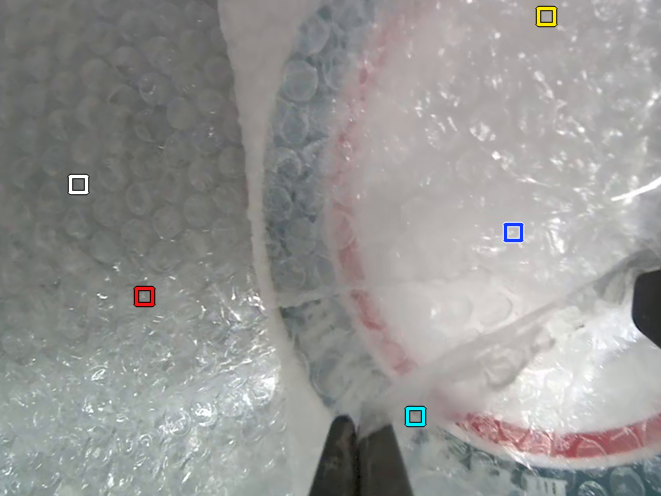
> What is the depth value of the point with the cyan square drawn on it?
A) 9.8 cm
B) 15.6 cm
B) 15.6 cm
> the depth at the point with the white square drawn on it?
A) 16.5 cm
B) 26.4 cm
A) 16.5 cm
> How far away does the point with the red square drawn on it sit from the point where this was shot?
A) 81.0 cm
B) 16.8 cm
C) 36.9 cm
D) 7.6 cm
B) 16.8 cm
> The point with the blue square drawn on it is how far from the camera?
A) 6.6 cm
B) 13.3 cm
B) 13.3 cm
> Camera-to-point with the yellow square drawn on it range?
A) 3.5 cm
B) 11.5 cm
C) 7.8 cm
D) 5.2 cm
B) 11.5 cm
